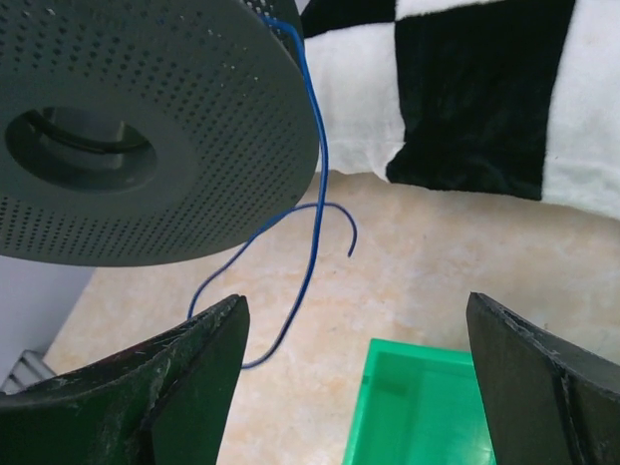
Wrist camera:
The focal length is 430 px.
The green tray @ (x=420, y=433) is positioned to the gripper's right.
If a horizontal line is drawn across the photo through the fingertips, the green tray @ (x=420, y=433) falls below it.
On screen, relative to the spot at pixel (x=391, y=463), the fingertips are higher.
